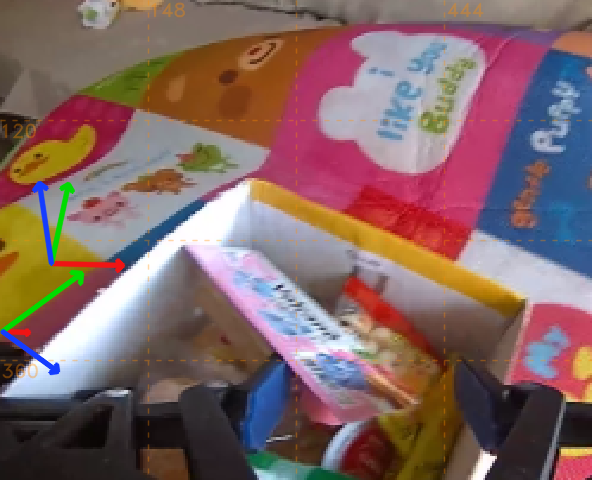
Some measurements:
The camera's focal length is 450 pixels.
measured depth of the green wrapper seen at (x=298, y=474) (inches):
6
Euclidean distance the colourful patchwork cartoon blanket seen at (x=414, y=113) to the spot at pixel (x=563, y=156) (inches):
5
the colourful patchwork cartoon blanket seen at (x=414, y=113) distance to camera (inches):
14
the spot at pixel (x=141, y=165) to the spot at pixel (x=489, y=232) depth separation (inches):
5
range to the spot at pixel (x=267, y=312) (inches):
8
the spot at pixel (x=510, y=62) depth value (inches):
13
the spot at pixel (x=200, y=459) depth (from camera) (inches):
3
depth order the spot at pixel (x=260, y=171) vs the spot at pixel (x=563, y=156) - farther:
spot at pixel (x=260, y=171)
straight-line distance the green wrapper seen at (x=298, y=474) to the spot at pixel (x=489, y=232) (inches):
10
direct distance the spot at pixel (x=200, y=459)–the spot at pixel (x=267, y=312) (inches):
5
